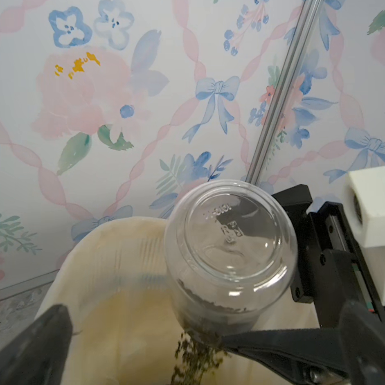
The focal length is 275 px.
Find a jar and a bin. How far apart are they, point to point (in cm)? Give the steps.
Jar: pixel (229, 245), depth ~ 15.6 cm
Bin: pixel (111, 249), depth ~ 31.3 cm
Difference across the image ~ 13.0 cm
Depth difference = 31.3 - 15.6 = 15.7 cm
Straight-line distance = sqrt(difference across the image**2 + depth difference**2) = sqrt(13.0**2 + 15.7**2) = 20.4 cm
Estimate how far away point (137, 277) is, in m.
0.35
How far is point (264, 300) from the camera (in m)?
0.14
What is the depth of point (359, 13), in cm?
65.7
